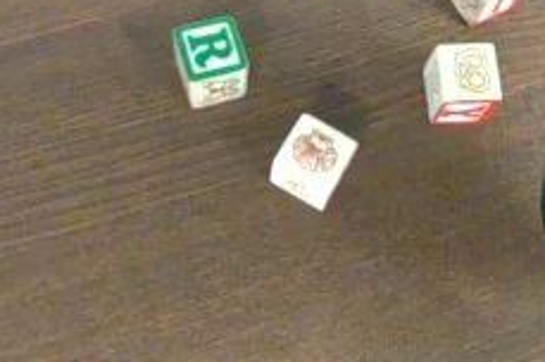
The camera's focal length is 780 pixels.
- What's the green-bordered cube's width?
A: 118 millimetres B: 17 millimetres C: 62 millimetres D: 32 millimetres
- D: 32 millimetres
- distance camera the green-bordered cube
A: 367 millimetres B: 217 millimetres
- A: 367 millimetres
